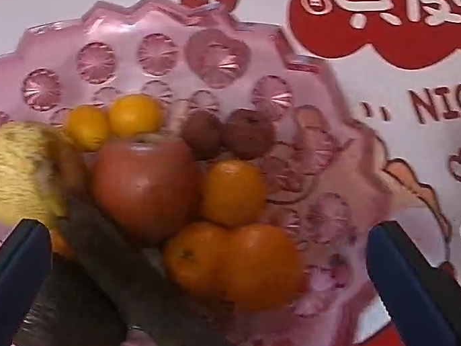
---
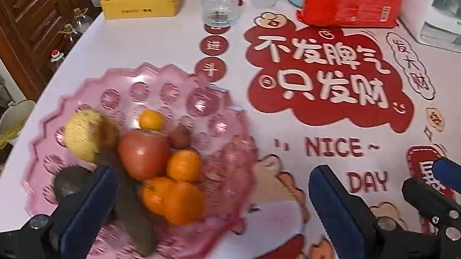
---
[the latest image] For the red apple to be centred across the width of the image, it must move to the right.
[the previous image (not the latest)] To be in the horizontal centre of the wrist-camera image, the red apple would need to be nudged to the right.
